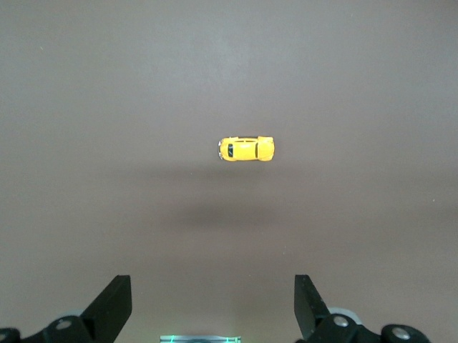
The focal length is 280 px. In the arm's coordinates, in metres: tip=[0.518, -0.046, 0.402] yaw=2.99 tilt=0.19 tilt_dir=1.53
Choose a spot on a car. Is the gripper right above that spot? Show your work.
Car: at (245, 148)
Spot straight below the gripper: (221, 152)
Offset right in the picture ≈ 0.046 m
Offset up in the picture ≈ 0.008 m
Picture right, in the arm's axes = (cos(yaw), sin(yaw)) = (cos(2.99), sin(2.99)) = (-0.989, 0.151)
Picture up, in the arm's axes = (-sin(yaw), cos(yaw)) = (-0.151, -0.989)
Move = offset right · picture right + offset up · picture up = 0.046 · (-0.989, 0.151) + 0.008 · (-0.151, -0.989) = (-0.047, -0.001) m
New position = tip + move = (0.518, -0.046) + (-0.047, -0.001) = (0.471, -0.047) m
Distance to move = √((-0.047)² + (-0.001)²) = 0.047 m
Lined up (within 0.02 m)? 0.047 ≥ 0.02, so no
